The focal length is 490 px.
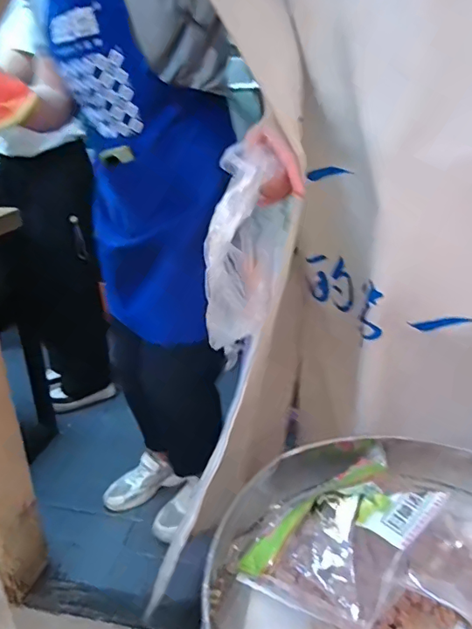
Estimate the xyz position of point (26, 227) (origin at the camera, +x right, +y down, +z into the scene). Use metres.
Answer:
(-0.667, -0.277, 1.551)

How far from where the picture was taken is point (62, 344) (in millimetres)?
1684

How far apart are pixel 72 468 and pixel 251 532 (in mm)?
953

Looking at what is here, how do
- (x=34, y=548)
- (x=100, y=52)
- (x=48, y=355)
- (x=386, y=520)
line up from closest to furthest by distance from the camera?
(x=386, y=520) → (x=100, y=52) → (x=34, y=548) → (x=48, y=355)

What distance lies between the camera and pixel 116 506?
4.204 ft

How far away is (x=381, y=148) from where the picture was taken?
76.3cm

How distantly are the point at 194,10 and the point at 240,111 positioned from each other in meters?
0.17

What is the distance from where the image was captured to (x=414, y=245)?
776 mm

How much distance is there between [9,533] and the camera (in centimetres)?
97.4

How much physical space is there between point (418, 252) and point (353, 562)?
0.48 metres

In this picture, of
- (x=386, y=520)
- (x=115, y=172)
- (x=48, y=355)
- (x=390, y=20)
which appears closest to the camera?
(x=386, y=520)

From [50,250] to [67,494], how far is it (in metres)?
0.76

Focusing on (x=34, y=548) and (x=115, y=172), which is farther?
(x=34, y=548)

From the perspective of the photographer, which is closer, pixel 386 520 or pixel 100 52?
pixel 386 520

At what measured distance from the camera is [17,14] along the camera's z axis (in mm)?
1253

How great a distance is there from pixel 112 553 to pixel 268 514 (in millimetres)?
713

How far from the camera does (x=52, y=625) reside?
1096mm

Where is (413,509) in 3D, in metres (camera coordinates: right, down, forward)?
(0.186, 0.206, 0.512)

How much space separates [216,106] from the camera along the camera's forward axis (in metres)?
0.85

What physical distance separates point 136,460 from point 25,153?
0.96 m

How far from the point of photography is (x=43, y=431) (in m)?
1.61

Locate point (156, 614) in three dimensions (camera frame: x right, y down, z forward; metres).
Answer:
(-0.164, 0.624, 1.012)
